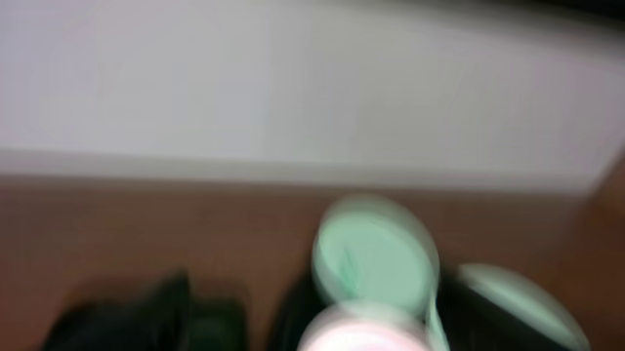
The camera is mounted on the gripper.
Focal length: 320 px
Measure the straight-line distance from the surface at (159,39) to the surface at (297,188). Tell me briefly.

Around 33.7 centimeters, point to point.

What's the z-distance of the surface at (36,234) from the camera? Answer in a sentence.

The camera is 42.4 centimeters from the surface at (36,234).

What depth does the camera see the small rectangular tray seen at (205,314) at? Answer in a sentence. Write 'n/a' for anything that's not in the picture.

n/a

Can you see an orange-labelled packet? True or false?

false

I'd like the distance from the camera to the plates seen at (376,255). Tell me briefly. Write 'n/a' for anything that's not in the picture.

Close to 47.4 centimeters.

